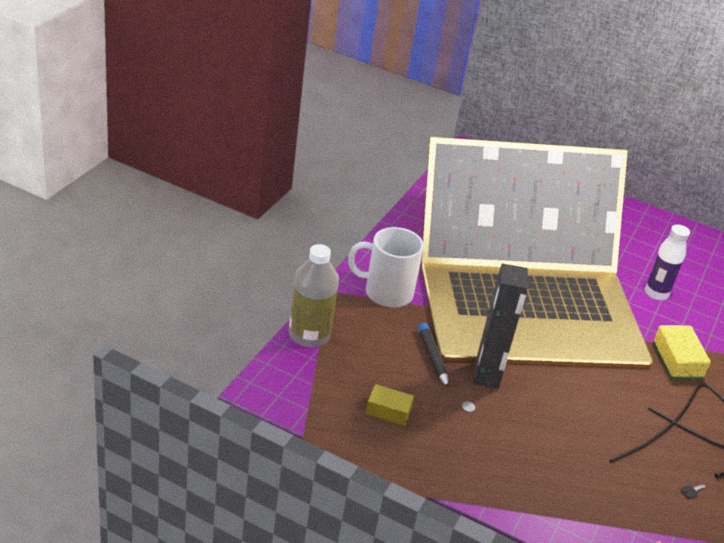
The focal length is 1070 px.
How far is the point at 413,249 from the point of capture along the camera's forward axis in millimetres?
1756

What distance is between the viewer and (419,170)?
3.256m

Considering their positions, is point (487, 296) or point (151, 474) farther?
point (487, 296)

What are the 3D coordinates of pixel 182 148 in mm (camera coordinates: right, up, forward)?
(-493, 339, 2936)

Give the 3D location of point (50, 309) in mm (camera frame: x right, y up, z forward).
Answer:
(-748, -92, 2564)

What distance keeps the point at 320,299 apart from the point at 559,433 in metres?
0.405

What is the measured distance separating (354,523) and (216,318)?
1532mm

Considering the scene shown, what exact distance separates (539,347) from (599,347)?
0.331 ft

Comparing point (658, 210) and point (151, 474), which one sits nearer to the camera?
point (151, 474)

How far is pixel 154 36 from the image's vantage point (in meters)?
2.775

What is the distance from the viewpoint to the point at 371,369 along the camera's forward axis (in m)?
1.631

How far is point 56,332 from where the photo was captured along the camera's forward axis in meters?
2.506

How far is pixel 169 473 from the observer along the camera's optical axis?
1240 millimetres

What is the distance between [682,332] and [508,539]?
78.6 cm

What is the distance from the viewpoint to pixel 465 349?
1.675m

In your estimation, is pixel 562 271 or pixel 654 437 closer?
pixel 654 437

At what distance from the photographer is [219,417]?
3.745 feet
